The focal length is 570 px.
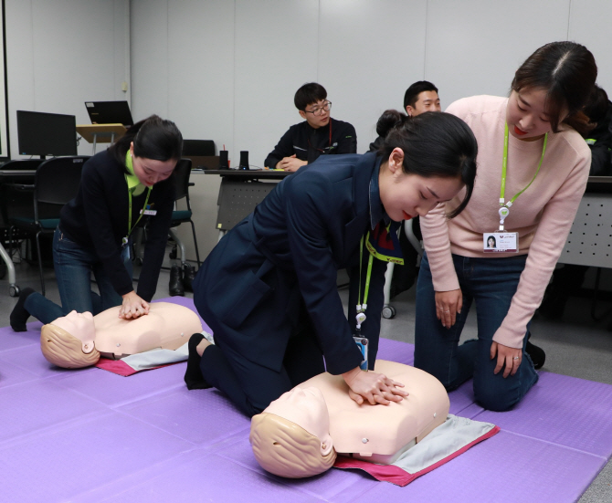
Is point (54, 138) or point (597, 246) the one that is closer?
point (597, 246)

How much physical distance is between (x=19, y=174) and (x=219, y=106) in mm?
2675

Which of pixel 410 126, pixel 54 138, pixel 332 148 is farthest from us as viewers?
pixel 54 138

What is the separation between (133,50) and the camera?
6320 millimetres

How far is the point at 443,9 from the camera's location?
420 centimetres

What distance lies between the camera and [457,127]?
3.86 ft

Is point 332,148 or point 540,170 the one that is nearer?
point 540,170

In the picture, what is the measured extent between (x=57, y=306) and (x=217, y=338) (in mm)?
1014

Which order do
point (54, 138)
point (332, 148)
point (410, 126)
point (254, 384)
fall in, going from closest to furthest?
point (410, 126), point (254, 384), point (332, 148), point (54, 138)

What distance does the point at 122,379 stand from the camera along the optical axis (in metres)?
1.82

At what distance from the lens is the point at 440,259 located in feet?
5.55

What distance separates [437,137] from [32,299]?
5.93ft

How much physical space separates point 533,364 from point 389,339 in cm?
64

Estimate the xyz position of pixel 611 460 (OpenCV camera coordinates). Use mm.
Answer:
(754, 516, 1405)

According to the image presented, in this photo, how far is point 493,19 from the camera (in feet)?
13.1

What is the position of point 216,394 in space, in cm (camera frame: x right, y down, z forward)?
(-27, 43, 171)

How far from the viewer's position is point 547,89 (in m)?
1.35

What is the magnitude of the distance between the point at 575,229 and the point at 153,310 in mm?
1758

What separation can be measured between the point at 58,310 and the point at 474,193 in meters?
1.61

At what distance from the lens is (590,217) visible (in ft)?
7.82

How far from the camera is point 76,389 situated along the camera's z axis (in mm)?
1726

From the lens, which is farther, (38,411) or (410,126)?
(38,411)

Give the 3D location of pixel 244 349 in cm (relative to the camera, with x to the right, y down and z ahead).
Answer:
(-16, 26, 149)
